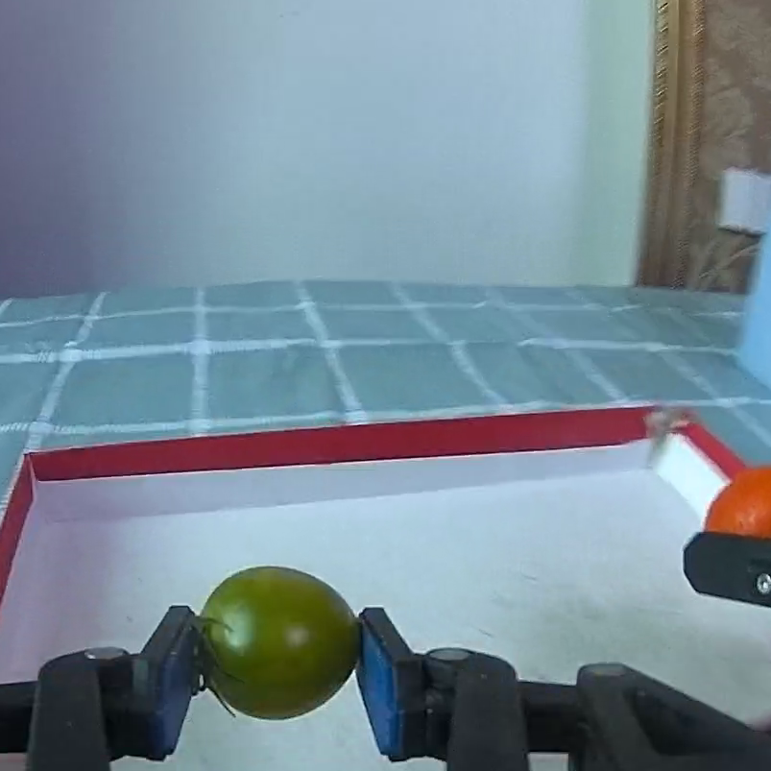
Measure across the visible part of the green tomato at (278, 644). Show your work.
Actual size ≈ 3.1 cm
Edge pixels: (278, 567), (278, 720)
Apparent size = 720 - 567 = 153 px
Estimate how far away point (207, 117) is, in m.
1.058
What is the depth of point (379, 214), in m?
1.092
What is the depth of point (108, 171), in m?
1.121
